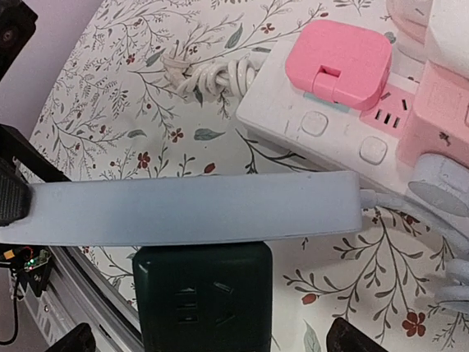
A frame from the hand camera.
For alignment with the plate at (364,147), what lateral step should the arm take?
no plate in this image

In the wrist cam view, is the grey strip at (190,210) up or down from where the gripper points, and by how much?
up 3.9 cm

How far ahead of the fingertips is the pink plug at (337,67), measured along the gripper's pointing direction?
10.5 cm

